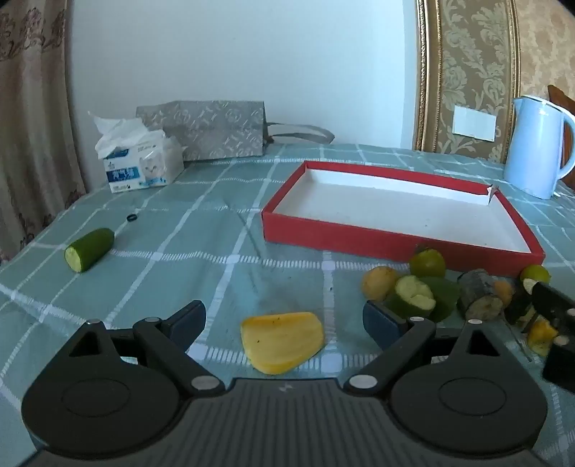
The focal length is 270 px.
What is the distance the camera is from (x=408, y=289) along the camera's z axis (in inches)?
6.65

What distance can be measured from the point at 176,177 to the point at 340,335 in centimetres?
42.4

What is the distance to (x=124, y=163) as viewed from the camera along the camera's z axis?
1.329 feet

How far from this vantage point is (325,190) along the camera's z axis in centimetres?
39.1

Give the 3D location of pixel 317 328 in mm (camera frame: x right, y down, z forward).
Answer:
(20, 55, 160)

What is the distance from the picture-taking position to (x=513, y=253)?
0.195 m

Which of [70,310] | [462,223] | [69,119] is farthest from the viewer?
[69,119]

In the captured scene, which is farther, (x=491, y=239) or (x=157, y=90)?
(x=157, y=90)

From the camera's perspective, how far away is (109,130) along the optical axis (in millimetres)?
384

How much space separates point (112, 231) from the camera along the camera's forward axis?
285 millimetres

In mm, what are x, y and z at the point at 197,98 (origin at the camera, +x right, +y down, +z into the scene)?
(-286, -457, 753)

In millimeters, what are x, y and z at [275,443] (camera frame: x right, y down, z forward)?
(-2, 39, 41)

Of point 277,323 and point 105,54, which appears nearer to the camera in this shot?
point 277,323

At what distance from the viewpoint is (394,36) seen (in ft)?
1.966

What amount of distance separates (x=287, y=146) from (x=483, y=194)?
44.5cm

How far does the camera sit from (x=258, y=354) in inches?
5.89

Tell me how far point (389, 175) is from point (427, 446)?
0.403 metres

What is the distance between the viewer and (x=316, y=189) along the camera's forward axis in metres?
0.395

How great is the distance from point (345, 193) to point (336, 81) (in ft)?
1.723

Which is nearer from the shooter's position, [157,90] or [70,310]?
[70,310]

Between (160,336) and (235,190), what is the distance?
33.9 centimetres

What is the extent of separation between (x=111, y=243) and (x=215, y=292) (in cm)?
16.5

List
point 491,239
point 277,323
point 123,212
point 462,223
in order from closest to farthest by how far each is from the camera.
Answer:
point 277,323
point 491,239
point 462,223
point 123,212
